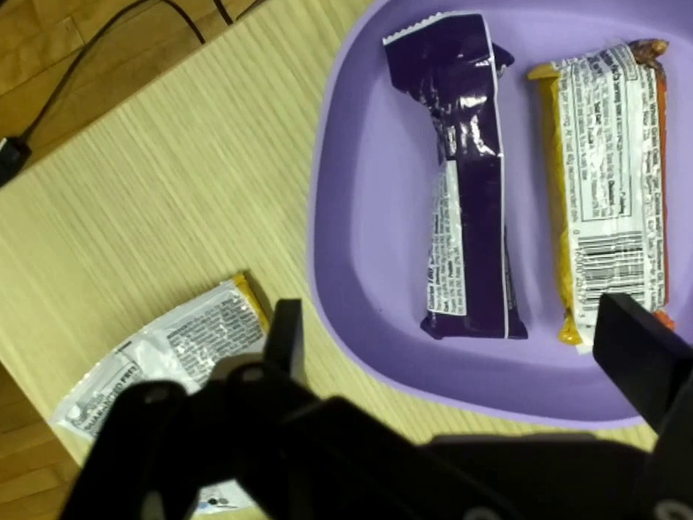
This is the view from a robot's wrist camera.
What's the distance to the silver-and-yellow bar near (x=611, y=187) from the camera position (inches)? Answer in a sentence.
The camera is 8.1in from the silver-and-yellow bar near (x=611, y=187).
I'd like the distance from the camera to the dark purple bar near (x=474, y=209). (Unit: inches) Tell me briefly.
Approximately 8.3in.
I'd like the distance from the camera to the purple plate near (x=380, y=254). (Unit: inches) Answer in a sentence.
I'd estimate 10.3in.
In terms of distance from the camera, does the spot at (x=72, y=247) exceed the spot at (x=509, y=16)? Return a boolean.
True
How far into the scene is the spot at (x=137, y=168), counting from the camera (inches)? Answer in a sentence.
The camera is 10.7in from the spot at (x=137, y=168).
